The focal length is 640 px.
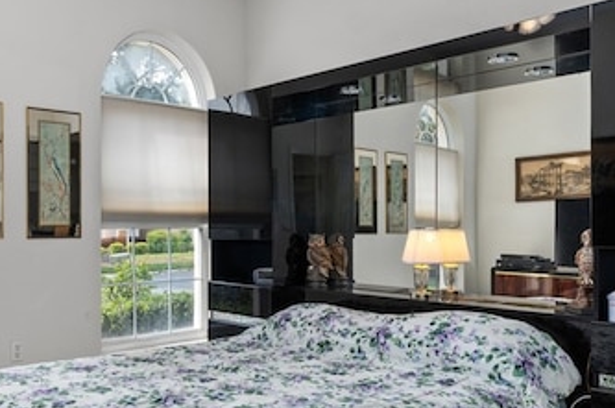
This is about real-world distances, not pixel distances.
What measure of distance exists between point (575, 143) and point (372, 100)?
48.8 inches

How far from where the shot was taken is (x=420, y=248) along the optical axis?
3.92 m

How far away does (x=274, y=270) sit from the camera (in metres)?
4.69

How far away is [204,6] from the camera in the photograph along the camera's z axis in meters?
4.89

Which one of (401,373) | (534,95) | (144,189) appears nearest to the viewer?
(401,373)

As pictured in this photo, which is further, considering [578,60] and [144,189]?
[144,189]

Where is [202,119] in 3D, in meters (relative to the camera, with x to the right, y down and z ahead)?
(-0.82, -0.65, 4.87)

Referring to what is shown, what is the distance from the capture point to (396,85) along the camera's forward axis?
4000 mm

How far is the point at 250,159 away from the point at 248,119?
30cm

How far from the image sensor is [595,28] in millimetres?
3096

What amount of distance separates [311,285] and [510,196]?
1.43 meters

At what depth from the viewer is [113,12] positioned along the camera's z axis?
14.0 feet

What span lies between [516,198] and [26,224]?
9.31ft

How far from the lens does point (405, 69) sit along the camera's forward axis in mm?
3832

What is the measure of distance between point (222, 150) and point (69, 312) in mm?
1658

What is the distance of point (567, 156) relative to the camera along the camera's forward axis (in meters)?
3.43

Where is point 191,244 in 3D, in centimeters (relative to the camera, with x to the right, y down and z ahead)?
(-92, 32, 491)

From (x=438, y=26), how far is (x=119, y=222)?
95.3 inches

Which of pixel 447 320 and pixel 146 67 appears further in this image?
pixel 146 67

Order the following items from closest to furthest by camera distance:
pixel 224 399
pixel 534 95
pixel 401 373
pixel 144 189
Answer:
pixel 224 399 < pixel 401 373 < pixel 534 95 < pixel 144 189

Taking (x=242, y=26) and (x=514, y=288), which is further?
(x=242, y=26)

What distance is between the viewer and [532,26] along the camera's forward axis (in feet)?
10.8

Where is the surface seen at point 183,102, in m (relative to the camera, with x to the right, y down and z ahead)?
(-0.97, -0.79, 4.92)
